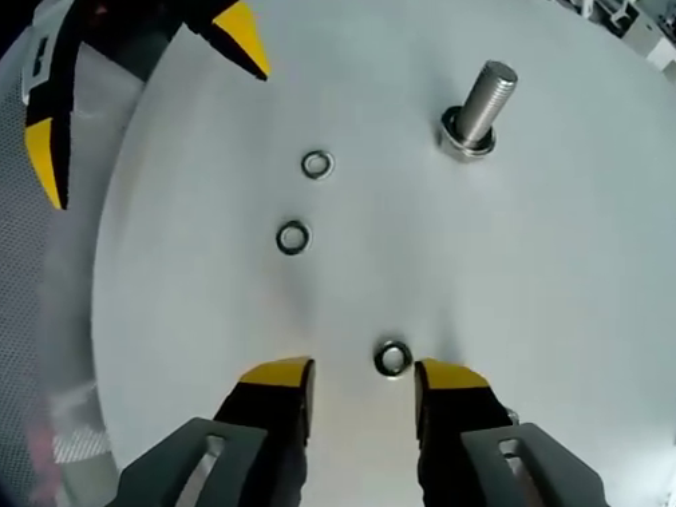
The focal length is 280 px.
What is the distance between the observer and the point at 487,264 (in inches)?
5.57

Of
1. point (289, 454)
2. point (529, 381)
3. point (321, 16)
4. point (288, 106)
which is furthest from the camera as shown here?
point (321, 16)

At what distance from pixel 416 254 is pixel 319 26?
0.722 feet

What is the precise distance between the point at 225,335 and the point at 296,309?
41mm

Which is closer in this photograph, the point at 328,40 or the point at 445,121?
the point at 445,121

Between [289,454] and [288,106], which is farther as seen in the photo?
[288,106]

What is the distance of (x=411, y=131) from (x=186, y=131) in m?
0.157

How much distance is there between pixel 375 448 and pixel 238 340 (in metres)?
0.090

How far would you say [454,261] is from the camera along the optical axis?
0.468 feet

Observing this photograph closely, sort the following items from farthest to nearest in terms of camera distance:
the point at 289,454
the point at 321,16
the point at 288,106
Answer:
the point at 321,16
the point at 288,106
the point at 289,454

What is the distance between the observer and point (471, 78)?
176mm

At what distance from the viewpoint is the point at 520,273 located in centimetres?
13.9

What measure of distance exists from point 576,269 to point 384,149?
5.87 inches

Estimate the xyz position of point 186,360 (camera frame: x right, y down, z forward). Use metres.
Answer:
(-0.084, 0.060, 0.134)

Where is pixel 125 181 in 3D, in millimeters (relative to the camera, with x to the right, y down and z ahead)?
(-160, -51, 165)

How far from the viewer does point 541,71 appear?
0.183m

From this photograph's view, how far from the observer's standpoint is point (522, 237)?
5.69 inches

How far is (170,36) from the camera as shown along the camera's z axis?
0.215 meters

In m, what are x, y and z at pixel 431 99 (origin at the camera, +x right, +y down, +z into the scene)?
(0.065, -0.107, 0.170)

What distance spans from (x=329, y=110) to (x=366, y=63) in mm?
58

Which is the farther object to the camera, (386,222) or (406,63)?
(406,63)

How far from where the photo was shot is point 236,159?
16.2 centimetres

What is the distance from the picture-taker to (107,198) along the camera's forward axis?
162mm
